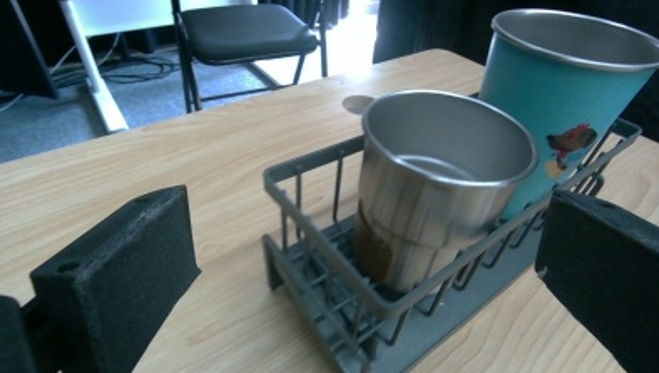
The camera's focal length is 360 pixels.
1. What depth does the camera see the spot at pixel column 4, row 208 at (cm)?
28.4 centimeters
2. Any idea how far the spot at pixel column 4, row 208 is from the spot at pixel column 19, row 275 (cm)?
7.7 centimeters
3. Find the distance between the spot at pixel column 464, row 253 and the camera. I need it in cm.
15.0 centimeters
4. Could you check if the spot at pixel column 333, row 102 is closer to the camera than 80 centimeters? (yes/no)
yes
5. Depth to the spot at pixel column 255, row 164, please. I need it in cm.
34.5 centimeters
6. Find the distance between the spot at pixel column 129, row 332 and the camera. I need it in cm.
6.6 centimeters
7. Give me the depth of the spot at pixel column 19, row 275. I need it in cm.
24.1 centimeters
8. What distance separates the spot at pixel column 76, row 39 from the camera (cm)?
140.6 centimeters
